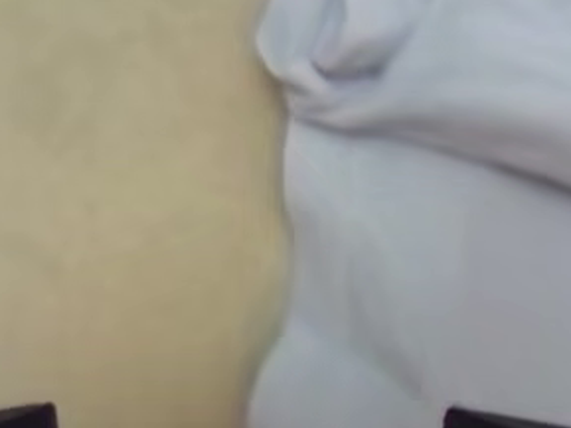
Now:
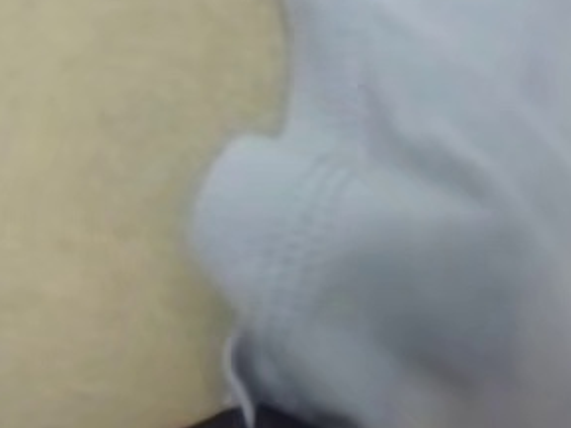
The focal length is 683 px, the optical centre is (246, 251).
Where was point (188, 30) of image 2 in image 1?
[212, 234]
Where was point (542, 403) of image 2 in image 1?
out of view
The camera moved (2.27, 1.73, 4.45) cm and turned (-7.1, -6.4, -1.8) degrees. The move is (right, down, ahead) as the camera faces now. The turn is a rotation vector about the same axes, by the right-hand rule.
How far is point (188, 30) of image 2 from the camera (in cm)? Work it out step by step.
Match in image 1: (212, 234)
Lens distortion: too large to triangulate
Estimated depth ≈ 12.8 cm
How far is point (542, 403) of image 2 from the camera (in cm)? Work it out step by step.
Match in image 1: out of view, so can't triangulate
Estimated depth ≈ 11.3 cm
